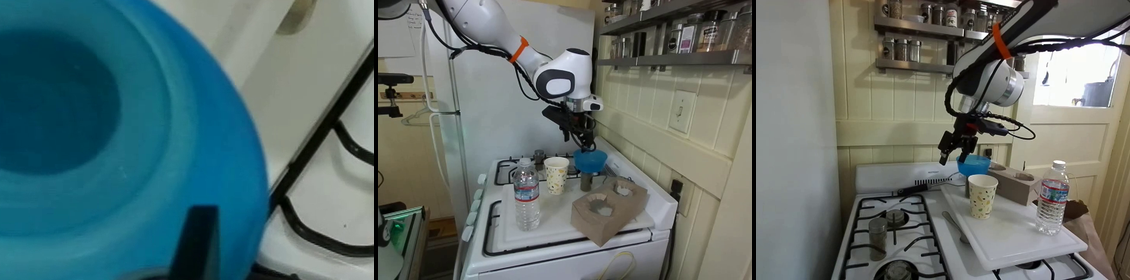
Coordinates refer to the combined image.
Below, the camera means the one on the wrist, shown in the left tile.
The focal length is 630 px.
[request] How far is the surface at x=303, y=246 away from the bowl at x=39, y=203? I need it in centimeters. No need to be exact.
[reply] 23 centimeters
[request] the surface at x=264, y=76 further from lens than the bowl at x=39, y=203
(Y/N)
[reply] Y
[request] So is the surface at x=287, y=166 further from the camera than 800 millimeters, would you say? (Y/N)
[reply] N
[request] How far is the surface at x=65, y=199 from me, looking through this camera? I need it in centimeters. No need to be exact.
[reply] 19 centimeters
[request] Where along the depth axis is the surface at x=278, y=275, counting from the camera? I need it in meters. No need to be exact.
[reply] 0.38 meters
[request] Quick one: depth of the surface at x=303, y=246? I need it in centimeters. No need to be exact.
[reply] 38 centimeters
